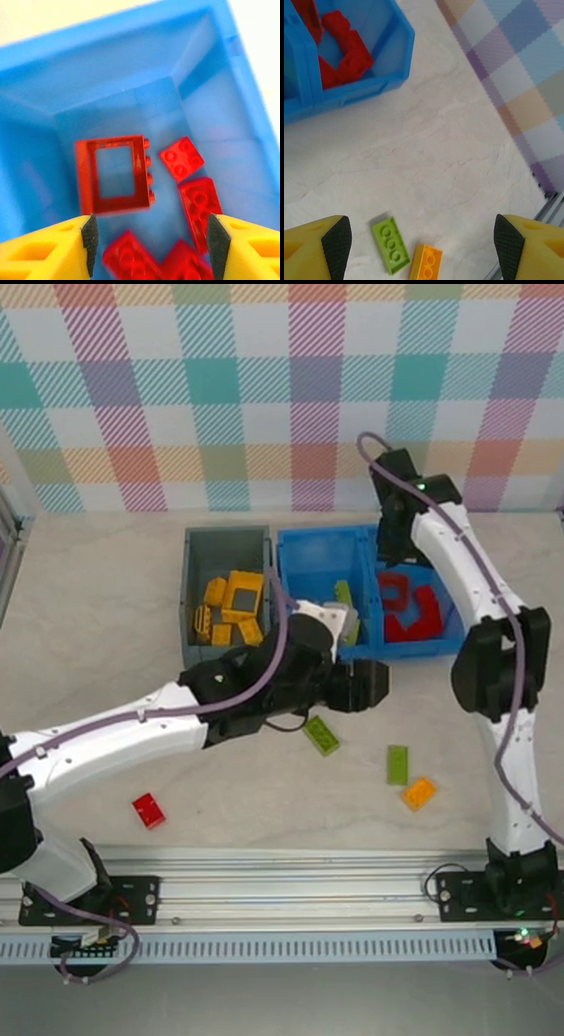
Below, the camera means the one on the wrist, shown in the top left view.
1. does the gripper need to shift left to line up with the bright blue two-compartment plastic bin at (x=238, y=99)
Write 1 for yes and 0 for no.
0
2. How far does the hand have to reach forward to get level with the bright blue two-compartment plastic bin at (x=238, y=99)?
6.4 cm
